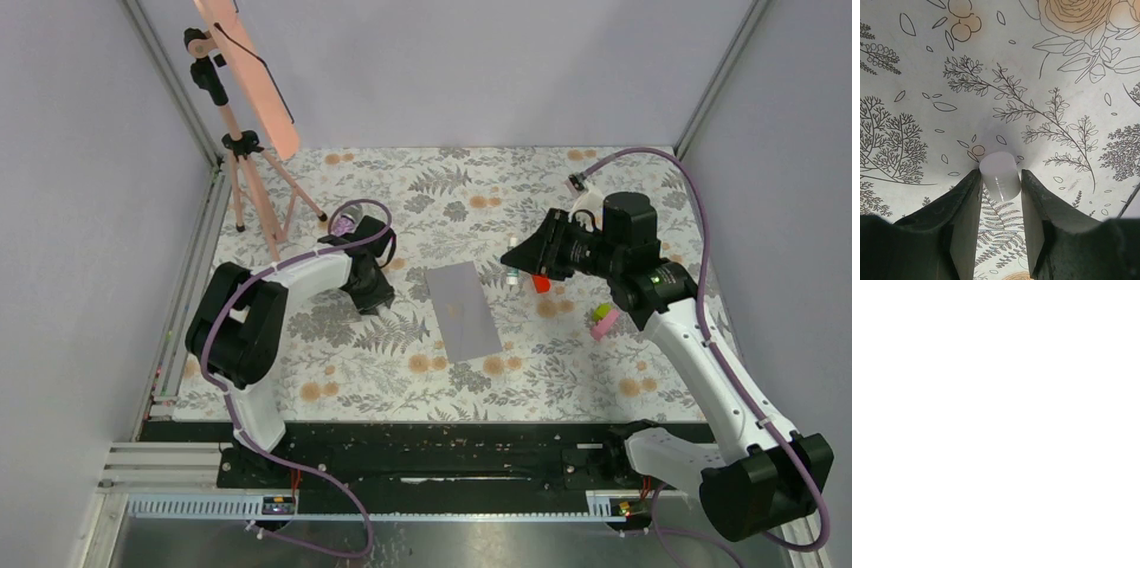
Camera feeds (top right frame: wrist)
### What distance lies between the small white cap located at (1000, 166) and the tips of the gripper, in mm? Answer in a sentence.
Distance from the claw tips to the small white cap located at (1000, 166) is estimated at 13 millimeters.

